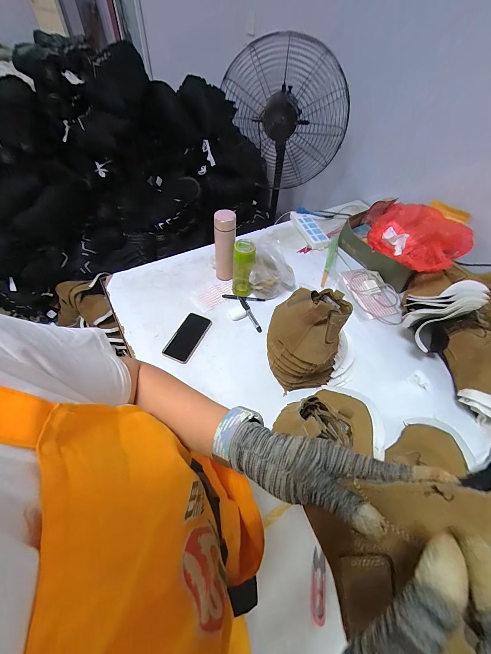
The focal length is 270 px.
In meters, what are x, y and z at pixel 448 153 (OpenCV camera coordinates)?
(1.027, -0.881, 1.350)

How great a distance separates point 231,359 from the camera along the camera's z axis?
761mm

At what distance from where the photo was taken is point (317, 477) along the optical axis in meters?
0.23

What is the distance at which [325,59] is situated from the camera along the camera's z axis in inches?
38.93

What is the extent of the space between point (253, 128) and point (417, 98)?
0.73 m

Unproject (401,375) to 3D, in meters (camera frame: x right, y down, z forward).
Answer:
(0.474, 0.148, 0.809)

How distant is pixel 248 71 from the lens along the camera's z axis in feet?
3.41

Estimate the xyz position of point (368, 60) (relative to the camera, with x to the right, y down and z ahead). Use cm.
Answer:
(49.3, -106.7, 106.9)

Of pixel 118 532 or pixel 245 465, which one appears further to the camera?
pixel 245 465

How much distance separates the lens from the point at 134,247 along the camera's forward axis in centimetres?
152.1

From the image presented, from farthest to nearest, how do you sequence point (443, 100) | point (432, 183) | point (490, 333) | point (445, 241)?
1. point (432, 183)
2. point (443, 100)
3. point (445, 241)
4. point (490, 333)

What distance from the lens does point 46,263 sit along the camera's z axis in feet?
5.08

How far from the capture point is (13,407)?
0.548 feet

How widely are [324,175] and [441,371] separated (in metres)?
1.14

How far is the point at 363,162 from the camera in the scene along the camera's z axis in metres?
1.37

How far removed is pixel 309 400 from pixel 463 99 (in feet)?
5.27

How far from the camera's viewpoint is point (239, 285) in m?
0.92

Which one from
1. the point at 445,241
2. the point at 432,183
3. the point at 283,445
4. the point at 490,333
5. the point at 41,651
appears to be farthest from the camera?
the point at 432,183

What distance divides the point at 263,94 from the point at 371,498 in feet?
4.73

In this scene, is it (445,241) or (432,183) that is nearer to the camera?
(445,241)

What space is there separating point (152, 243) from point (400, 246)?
1.28 meters

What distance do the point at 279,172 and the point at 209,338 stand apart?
43.80 inches

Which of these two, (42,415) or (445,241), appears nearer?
(42,415)
